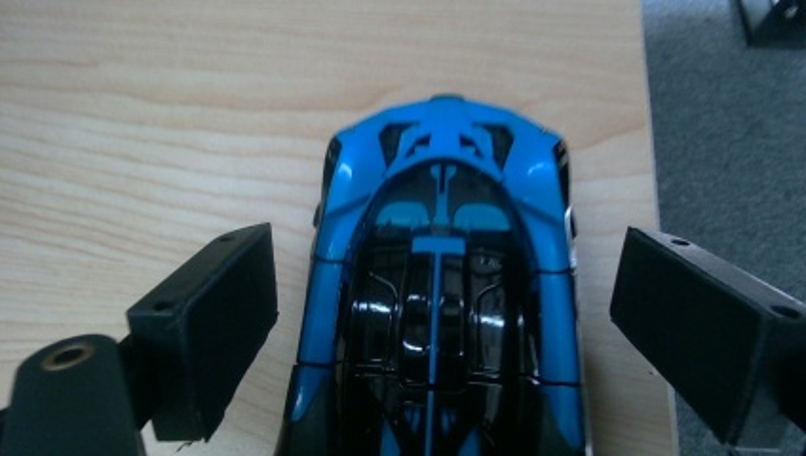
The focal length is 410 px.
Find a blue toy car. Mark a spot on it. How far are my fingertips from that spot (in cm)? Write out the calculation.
Where the fingertips would meet: at (434, 251), depth ≈ 11.2 cm
Blue toy car: at (438, 365), depth ≈ 7.7 cm
Ahead = object depth - fingertip depth = 7.7 - 11.2 = -3.5 cm
Right of the fingertips ≈ -0.2 cm
Down from the fingertips ≈ 1.9 cm
Straight-line distance = sqrt(ahead^2 + right^2 + down^2) = sqrt((-3.5)^2 + (-0.2)^2 + 1.9^2) = 4.0 cm
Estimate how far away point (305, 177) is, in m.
0.143
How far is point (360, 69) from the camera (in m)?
0.164
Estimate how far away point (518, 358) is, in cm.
7.8
